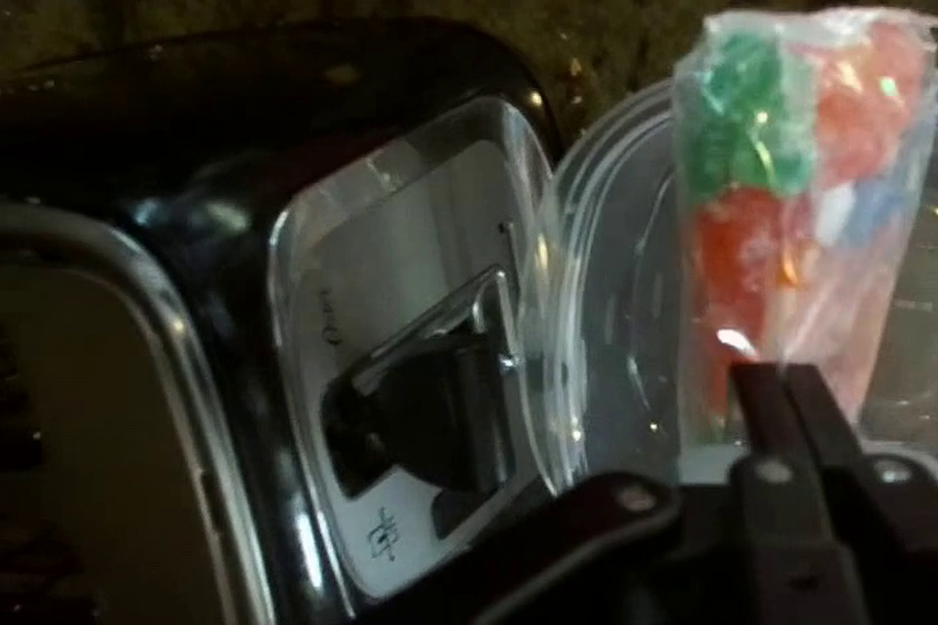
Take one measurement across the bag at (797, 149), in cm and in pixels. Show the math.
True span ≈ 6.4 cm
Endpoints: (726, 365), (844, 8)
Span in pixels = √((844 − 726)² + (365 − 8)²) = 376 px
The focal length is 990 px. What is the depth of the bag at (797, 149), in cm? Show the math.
Distance from the camera = focal length × true span / span in pixels = 990 × 6.4 / 376 = 16.9 cm
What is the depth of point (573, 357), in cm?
29.7
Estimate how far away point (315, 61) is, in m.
0.275
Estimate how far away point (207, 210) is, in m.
0.199
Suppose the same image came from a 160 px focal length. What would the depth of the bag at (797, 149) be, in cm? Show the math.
Distance from the camera = focal length × true span / span in pixels = 160 × 6.4 / 376 = 2.7 cm
